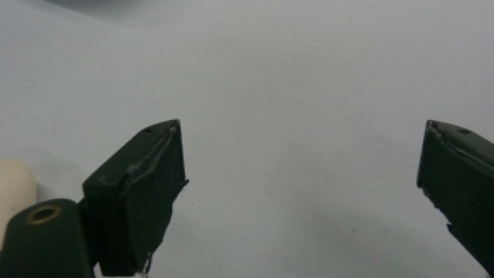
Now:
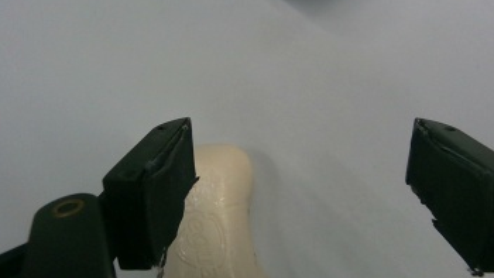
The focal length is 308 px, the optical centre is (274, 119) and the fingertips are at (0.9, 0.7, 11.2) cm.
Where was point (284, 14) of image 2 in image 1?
[81, 24]
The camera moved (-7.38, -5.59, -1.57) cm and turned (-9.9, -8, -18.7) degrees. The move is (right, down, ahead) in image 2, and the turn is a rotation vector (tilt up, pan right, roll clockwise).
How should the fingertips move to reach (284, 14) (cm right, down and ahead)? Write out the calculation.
Same point in image 1: (81, 24)
Lens distortion: small
With the camera's turn undone = (81, 24) rotated by (9.9, 8, 18.7) degrees = (171, -81)
Shift in x = 171 − 284 = -113 px
Pixels from centre = 171 − 274 = -103 px
Depth = (focal length × move right − pixels from centre × move ahead) / shift = (308 × (-7.38) − (-103) × (-1.57)) / (-113) = (-2273.04 − 161.71) / (-113) = -2434.75 / (-113) = 21.5 cm
Right of the camera = (x − centre x) × depth / focal length = (284 − 274) × 21.5 / 308 = 0.7 cm
Down from the camera = (y − centre y) × depth / focal length = (14 − 119) × 21.5 / 308 = -7.3 cm
From the fingertips = (right, down, depth) − fingertips = (0.7, -7.3, 21.5) − (0.9, 0.7, 11.2) = (-0.2, -8.0, 10.3) cm
Would closing now pinch that exact spot? no
